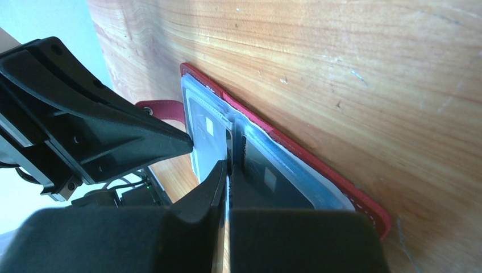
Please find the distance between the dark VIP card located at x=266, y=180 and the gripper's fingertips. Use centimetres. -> Looks like 3.2 cm.
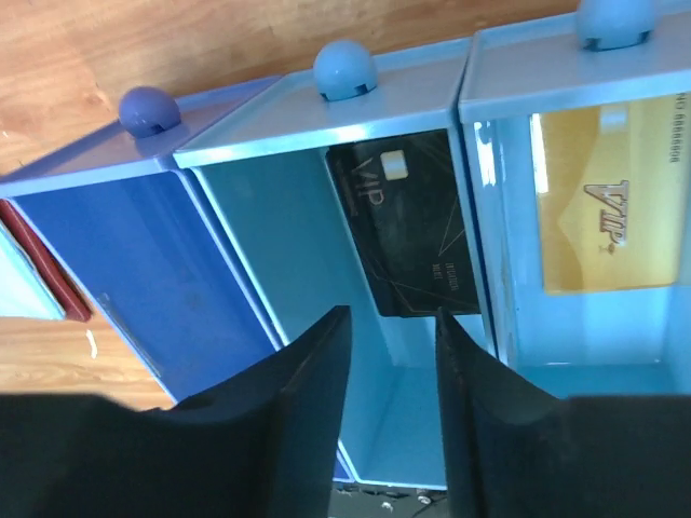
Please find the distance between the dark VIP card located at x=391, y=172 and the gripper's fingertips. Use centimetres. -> Looks like 5.9 cm.
